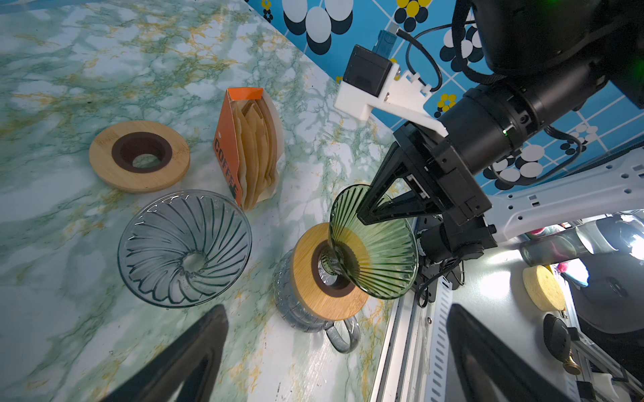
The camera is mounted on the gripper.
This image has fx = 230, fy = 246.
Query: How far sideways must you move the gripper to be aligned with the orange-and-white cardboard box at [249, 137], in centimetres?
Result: 11.0 cm left, roughly.
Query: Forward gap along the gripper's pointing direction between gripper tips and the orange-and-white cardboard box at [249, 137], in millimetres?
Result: Roughly 232 mm.
